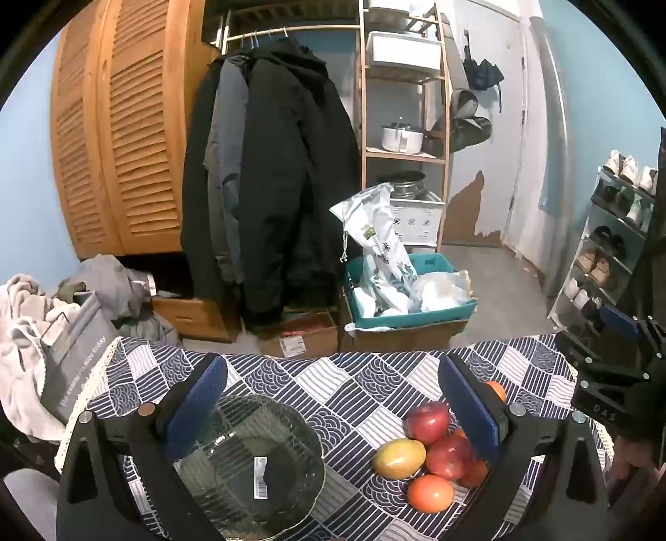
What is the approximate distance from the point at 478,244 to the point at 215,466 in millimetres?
2068

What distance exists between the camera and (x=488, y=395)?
71mm

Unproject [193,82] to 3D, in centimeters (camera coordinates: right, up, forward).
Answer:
(-38.6, 55.6, 47.6)

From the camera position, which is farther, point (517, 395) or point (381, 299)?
point (381, 299)

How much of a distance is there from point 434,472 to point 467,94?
42.29 inches

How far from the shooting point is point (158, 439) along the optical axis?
0.174ft

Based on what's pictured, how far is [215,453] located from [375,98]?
1229 millimetres

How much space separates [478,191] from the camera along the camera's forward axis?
1.53 meters

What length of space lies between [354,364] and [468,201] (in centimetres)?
162.1

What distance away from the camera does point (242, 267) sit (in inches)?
25.00

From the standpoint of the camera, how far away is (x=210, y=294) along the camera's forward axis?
27.49 inches

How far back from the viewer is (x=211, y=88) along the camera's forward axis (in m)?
0.48

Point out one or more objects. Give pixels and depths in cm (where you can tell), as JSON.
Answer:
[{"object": "orange", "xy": [431, 493]}, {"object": "wooden shelf", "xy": [406, 157], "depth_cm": 74.7}, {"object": "yellow mango", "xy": [398, 458], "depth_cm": 27.3}, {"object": "clear glass bowl", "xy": [254, 466]}, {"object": "teal bin", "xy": [412, 316], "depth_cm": 62.0}, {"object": "patterned tablecloth", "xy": [354, 387], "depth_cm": 41.8}]

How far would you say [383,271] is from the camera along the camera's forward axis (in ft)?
2.21

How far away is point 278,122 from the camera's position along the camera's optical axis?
1.683 feet

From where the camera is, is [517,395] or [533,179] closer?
[517,395]

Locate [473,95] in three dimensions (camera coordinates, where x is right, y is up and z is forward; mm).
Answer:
(522, 676, 642)
